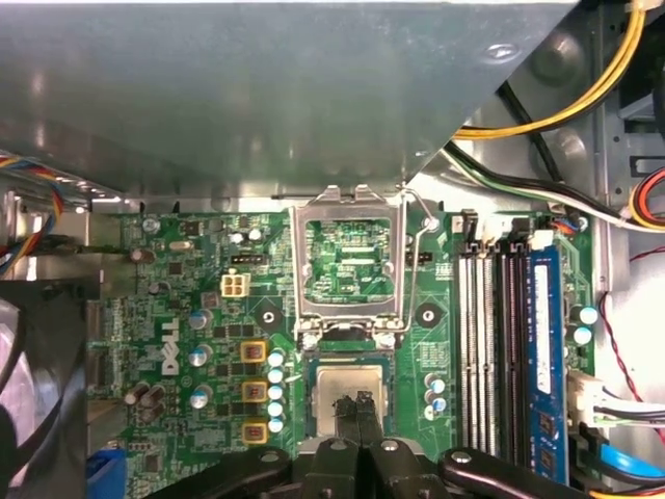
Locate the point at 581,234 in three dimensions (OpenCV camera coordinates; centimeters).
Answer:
(12.1, -1.0, 19.9)

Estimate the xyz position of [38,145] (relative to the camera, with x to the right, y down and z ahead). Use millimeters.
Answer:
(-86, -32, 118)

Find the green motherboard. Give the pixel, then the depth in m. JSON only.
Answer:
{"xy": [188, 301], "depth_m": 0.195}

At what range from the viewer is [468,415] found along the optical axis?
193 mm

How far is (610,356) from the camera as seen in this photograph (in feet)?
0.674

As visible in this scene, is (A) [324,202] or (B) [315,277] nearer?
(A) [324,202]

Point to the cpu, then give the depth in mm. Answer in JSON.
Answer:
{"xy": [335, 384], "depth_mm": 188}

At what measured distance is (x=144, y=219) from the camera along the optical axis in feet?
0.643

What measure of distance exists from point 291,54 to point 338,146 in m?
0.053

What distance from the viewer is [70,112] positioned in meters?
0.095

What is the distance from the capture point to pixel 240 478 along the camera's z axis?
0.092 m

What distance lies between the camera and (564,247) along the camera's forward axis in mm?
198

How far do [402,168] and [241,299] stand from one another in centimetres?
9.8

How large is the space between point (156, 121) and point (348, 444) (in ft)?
0.316

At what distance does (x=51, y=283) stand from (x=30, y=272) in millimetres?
47

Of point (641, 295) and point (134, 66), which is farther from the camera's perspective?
point (641, 295)

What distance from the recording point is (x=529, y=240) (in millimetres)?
183

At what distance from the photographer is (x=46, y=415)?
13.5cm

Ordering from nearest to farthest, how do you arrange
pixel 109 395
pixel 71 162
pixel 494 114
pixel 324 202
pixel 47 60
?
pixel 47 60 < pixel 71 162 < pixel 324 202 < pixel 109 395 < pixel 494 114
